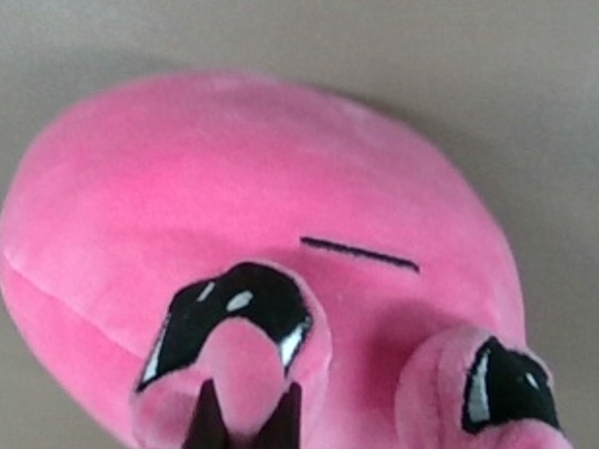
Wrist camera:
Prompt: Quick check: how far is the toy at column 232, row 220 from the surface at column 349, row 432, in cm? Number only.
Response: 6.5

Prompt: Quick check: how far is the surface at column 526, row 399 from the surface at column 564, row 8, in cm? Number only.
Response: 22.0

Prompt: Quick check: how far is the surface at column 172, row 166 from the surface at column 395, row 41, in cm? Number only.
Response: 14.8

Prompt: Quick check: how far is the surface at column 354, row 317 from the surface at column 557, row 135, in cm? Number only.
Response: 19.0

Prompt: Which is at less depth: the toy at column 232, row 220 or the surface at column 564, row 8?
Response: toy at column 232, row 220

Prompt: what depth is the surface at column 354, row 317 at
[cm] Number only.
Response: 20.1

